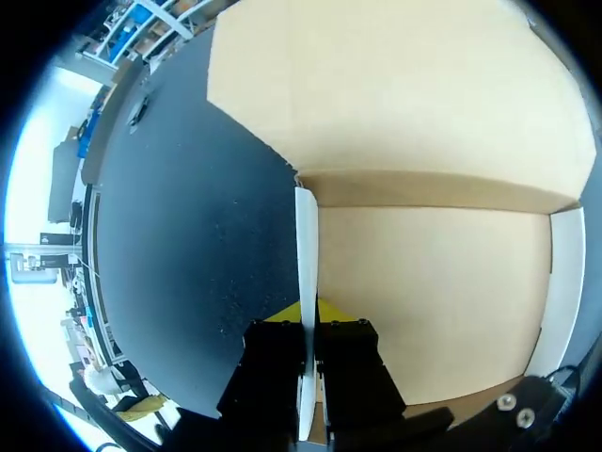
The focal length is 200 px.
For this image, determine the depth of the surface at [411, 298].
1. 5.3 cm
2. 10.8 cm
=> 2.
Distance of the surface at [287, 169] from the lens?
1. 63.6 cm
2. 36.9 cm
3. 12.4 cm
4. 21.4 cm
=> 3.
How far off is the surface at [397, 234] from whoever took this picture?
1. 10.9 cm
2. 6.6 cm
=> 1.
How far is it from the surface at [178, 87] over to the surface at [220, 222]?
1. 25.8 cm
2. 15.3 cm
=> 1.
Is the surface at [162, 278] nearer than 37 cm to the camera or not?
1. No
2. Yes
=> 2.
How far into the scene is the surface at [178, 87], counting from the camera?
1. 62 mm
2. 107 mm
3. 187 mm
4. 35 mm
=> 3.
